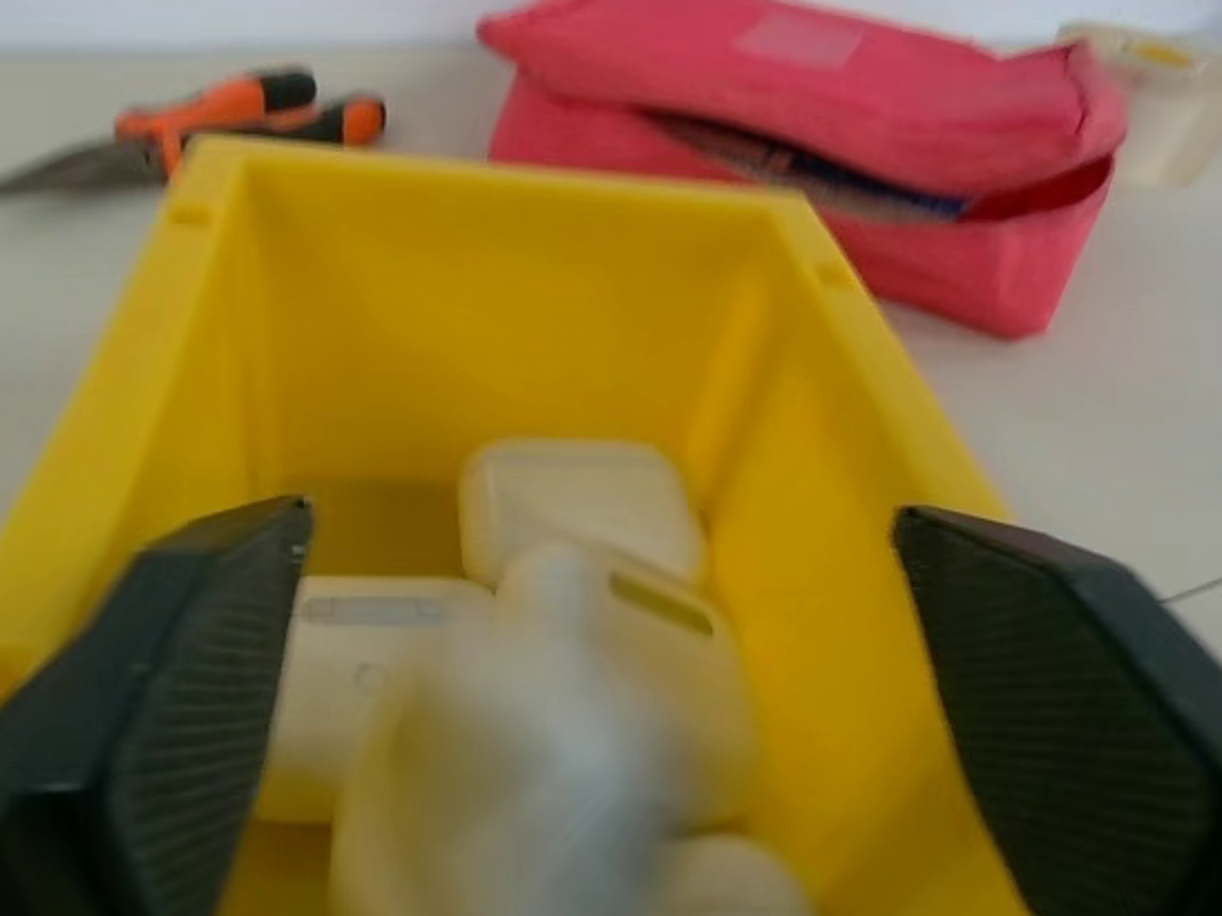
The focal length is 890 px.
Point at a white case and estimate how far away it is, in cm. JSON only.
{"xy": [617, 494], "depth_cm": 19.0}
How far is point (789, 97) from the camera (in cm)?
30.4
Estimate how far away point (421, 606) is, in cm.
15.8
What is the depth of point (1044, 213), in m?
0.306
